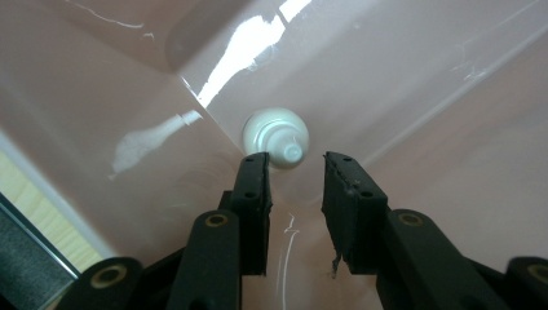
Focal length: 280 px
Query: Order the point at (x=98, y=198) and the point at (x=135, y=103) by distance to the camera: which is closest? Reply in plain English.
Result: It's the point at (x=98, y=198).
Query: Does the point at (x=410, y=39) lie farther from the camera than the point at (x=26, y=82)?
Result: yes
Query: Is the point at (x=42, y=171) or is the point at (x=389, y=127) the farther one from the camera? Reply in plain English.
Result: That's the point at (x=389, y=127).
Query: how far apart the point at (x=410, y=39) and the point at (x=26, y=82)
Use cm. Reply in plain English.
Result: It comes to 17.9 cm.
